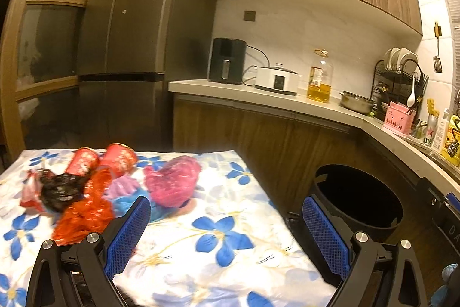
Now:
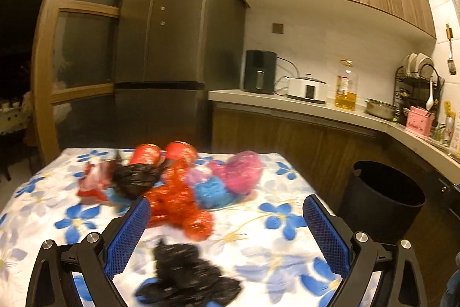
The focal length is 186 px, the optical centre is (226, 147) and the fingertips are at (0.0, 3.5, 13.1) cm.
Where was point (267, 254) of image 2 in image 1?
[191, 284]
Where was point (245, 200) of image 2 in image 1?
[178, 214]
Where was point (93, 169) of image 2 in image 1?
[30, 180]
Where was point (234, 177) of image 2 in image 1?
[162, 189]
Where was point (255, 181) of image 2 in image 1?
[188, 193]
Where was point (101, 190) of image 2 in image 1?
[38, 201]
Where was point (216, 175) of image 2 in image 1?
[146, 184]
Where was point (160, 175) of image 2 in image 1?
[84, 187]
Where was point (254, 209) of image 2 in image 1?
[186, 226]
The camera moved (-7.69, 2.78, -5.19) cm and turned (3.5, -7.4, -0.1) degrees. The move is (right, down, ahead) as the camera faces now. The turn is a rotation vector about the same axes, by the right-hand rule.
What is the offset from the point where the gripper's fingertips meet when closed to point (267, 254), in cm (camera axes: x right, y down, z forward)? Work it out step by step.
Match in image 1: (191, 284)
Lens distortion: too large to triangulate
Estimated depth ≈ 22.6 cm
Right of the camera ≈ 5.8 cm
Down from the camera ≈ 15.0 cm
Offset = (right, down, depth) - fingertips = (5.8, 15.0, 22.6) - (0.0, 3.5, 13.1) = (5.8, 11.5, 9.5) cm
Between the fingers? no
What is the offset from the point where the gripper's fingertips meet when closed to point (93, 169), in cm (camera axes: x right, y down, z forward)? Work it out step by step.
Match in image 1: (30, 180)
Lens distortion: too large to triangulate
Estimated depth ≈ 26.2 cm
Right of the camera ≈ -23.1 cm
Down from the camera ≈ 3.9 cm
Offset = (right, down, depth) - fingertips = (-23.1, 3.9, 26.2) - (0.0, 3.5, 13.1) = (-23.1, 0.4, 13.1) cm
Between the fingers? no
